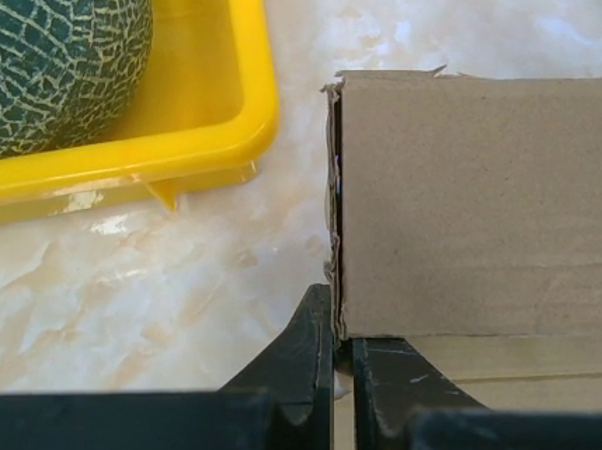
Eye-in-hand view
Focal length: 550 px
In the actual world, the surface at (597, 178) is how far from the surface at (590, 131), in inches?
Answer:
0.4in
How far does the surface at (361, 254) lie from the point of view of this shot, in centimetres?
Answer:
11.3cm
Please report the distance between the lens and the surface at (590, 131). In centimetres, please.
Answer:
11.5cm
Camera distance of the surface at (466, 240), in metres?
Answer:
0.112m
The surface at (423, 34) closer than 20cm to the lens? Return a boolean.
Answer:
false
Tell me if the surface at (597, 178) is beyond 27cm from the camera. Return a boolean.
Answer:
false
